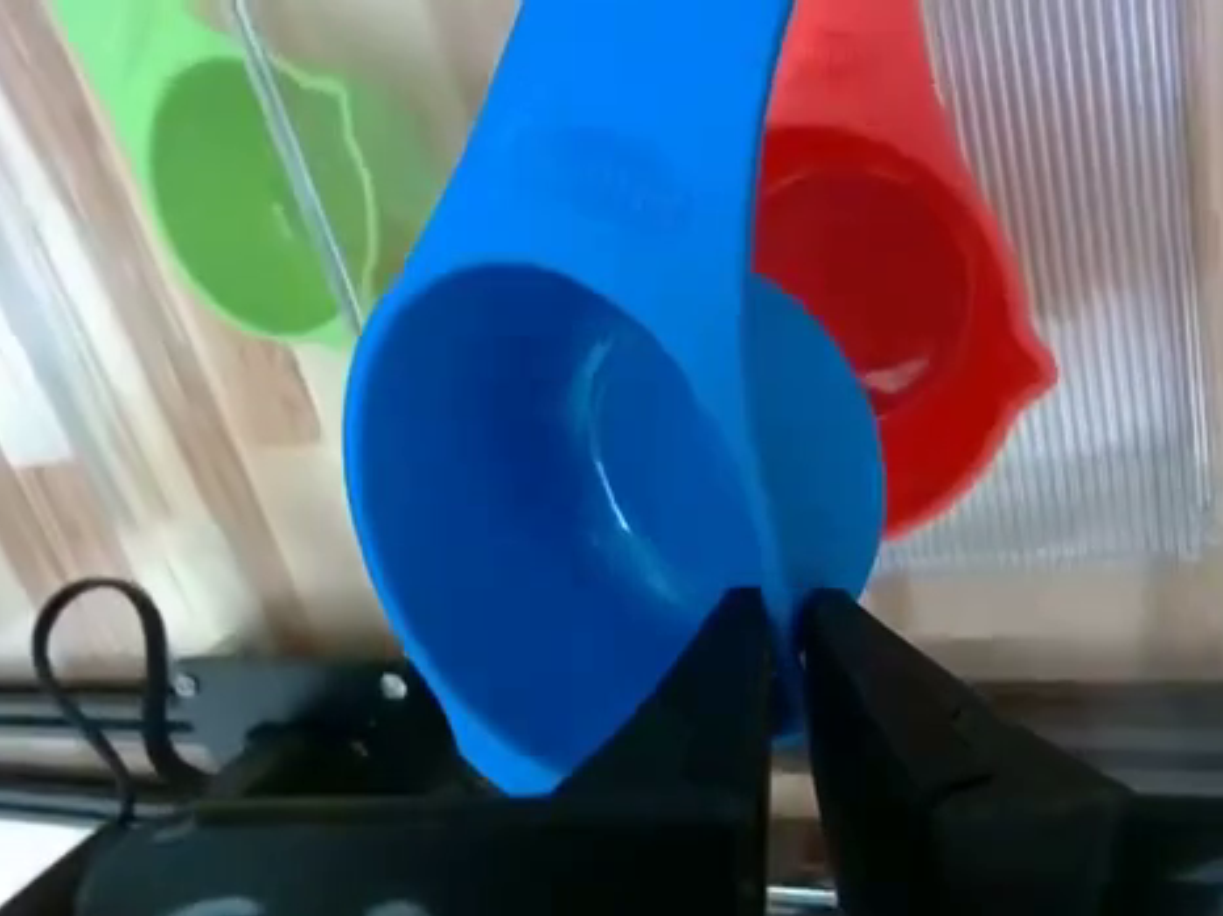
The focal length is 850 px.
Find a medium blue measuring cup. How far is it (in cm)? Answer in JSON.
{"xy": [612, 437], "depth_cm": 14.4}
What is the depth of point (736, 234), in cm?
8.7
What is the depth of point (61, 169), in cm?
28.4
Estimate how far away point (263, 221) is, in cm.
23.3
